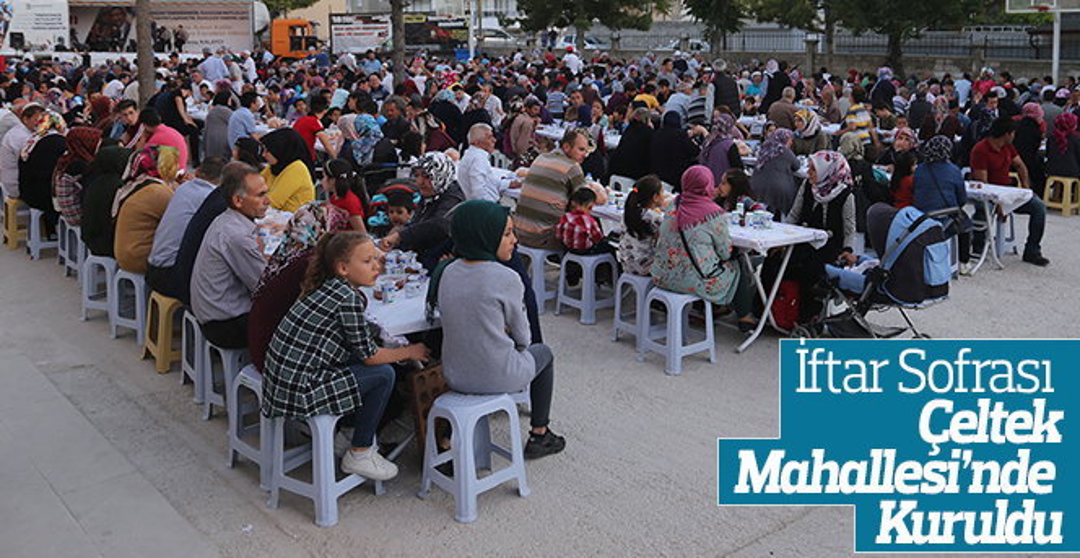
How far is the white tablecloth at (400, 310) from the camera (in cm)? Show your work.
Edges: (363, 289), (437, 325)
Physical span ≈ 41.3 cm
Span in the image = √((437 − 363)² + (325 − 289)²) = 82 px
Focal length ≈ 970 px
Depth = focal length × physical span ÷ span in the image = 970 × 41.3 ÷ 82 = 488.5 cm
